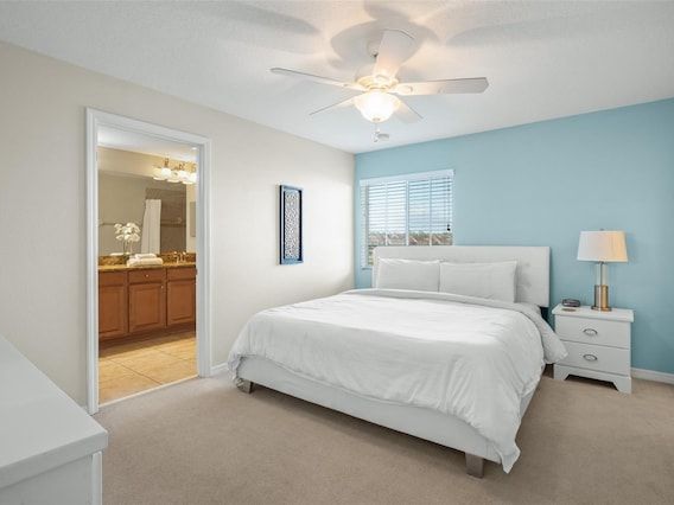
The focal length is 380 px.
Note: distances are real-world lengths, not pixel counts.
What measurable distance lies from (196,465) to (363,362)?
1071 millimetres

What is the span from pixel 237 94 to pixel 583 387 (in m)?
3.76

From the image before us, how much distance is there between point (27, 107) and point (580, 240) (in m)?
4.30

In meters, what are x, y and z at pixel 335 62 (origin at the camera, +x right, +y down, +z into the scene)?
(-0.01, -1.28, 2.58)

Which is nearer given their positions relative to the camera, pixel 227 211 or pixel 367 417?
pixel 367 417

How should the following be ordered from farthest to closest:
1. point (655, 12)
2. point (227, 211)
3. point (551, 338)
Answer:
point (227, 211), point (551, 338), point (655, 12)

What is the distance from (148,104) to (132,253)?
272 cm

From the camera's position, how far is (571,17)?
204cm

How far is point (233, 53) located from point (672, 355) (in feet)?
13.7

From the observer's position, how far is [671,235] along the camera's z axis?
315 cm

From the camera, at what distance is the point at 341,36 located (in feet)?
7.41

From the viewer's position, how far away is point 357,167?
5286mm

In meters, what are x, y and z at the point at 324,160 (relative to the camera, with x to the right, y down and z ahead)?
(-0.15, -1.15, 4.83)

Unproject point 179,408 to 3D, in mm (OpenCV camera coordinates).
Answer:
(-1145, 1140, 2850)

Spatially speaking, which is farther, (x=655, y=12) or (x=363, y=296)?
(x=363, y=296)

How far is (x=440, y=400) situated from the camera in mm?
2021

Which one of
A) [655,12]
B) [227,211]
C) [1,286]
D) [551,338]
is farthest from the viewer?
[227,211]

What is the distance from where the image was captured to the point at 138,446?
232 cm

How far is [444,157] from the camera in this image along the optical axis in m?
4.47

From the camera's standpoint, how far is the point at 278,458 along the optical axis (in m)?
2.17

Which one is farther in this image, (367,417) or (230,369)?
(230,369)

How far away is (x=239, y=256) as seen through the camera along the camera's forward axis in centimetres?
383

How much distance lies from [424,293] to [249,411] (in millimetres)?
1845
